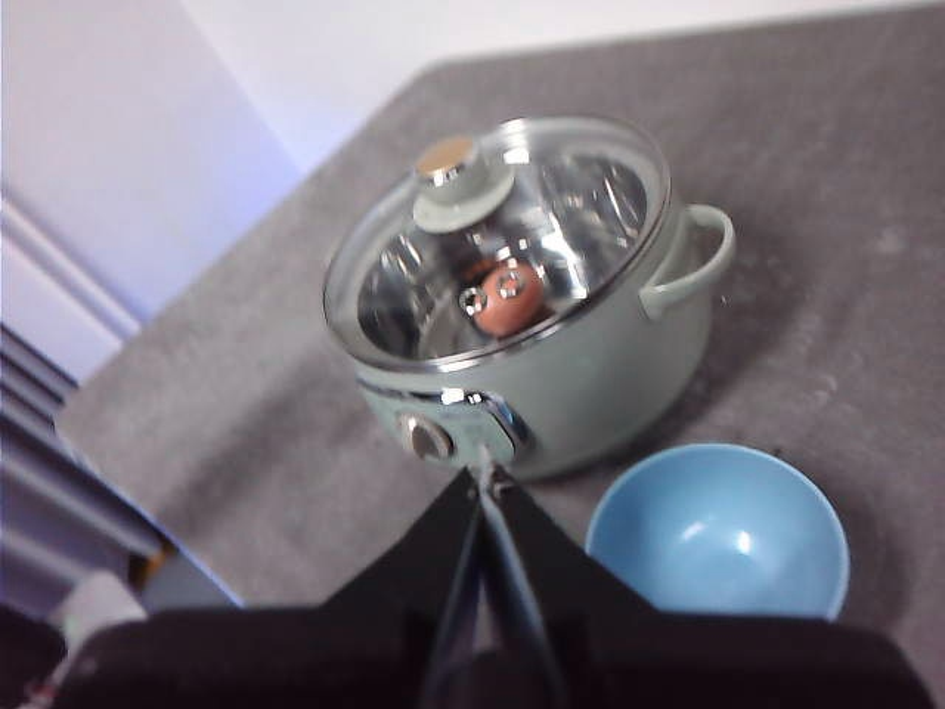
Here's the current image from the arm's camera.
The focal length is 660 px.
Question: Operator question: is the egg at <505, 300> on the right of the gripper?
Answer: yes

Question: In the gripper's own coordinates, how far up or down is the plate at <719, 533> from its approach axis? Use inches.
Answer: 5.9 inches down

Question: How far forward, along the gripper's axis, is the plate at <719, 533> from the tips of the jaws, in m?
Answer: 0.186 meters

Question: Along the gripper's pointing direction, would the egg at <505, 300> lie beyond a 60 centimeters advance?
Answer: no

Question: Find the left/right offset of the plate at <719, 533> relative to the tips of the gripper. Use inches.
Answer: 5.0 inches to the right

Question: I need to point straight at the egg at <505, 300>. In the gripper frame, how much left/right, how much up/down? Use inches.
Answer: 0.6 inches to the right, 2.4 inches down

